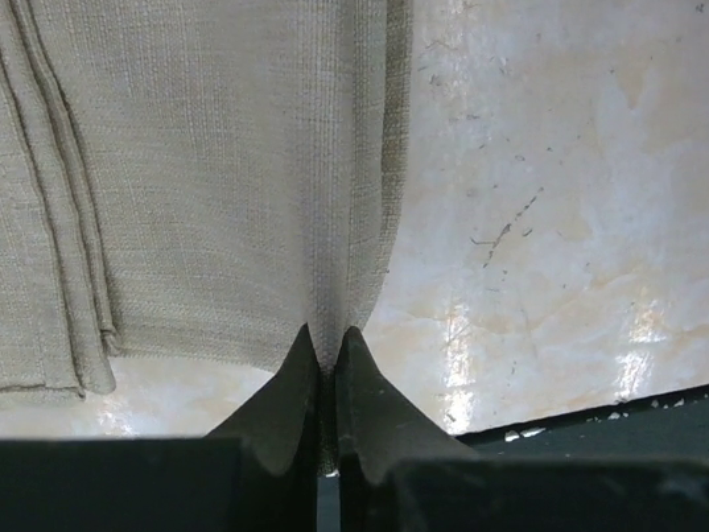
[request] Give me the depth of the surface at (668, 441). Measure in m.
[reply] 0.264 metres
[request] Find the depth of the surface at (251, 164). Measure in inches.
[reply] 6.0 inches
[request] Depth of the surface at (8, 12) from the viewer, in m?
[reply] 0.130 metres
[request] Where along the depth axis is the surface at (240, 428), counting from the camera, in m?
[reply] 0.082 metres
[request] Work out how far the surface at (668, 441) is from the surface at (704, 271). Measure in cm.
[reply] 9.3 centimetres
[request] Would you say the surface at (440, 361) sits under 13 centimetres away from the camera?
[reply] no
